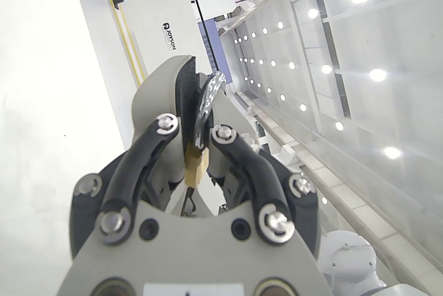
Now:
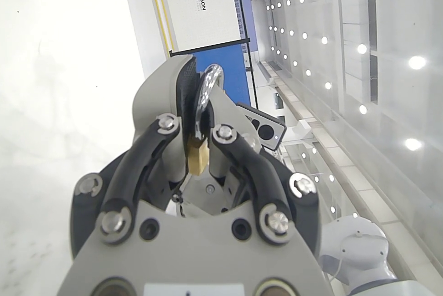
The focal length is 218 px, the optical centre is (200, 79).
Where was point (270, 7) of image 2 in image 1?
[238, 40]
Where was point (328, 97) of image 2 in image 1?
[305, 118]
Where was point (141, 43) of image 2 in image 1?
[115, 87]
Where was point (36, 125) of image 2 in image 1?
[1, 179]
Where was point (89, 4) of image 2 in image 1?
[55, 55]
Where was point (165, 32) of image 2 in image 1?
[137, 72]
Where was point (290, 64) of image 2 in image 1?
[265, 92]
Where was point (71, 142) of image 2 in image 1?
[39, 195]
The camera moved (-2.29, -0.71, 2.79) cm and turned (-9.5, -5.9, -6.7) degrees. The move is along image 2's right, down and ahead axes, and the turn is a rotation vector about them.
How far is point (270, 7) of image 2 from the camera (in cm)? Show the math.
Same point in image 1: (238, 40)
Lens distortion: small
With the camera's turn undone = (238, 40) rotated by (9.5, 5.9, 6.7) degrees = (271, 6)
Parallax in x = 271 - 270 = 1 px, too small to triangulate
Depth by eye ≈ 1052.9 cm
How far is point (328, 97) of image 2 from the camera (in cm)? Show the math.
Same point in image 1: (305, 118)
Lens distortion: small
With the camera's turn undone = (305, 118) rotated by (9.5, 5.9, 6.7) degrees = (328, 96)
Parallax in y = 96 - 97 = -1 px, too small to triangulate
Depth by eye ≈ 910.3 cm
